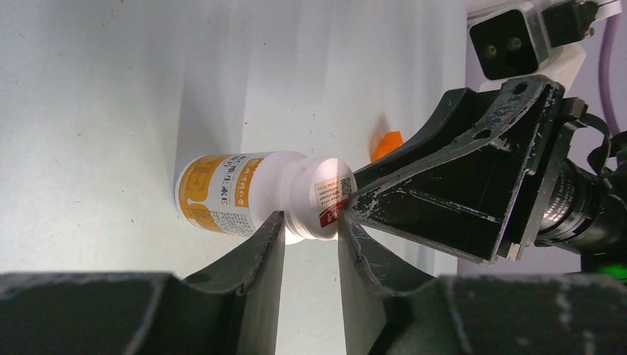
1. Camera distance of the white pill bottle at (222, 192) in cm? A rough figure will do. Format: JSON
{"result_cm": 17}
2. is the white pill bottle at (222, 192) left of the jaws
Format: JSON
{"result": true}
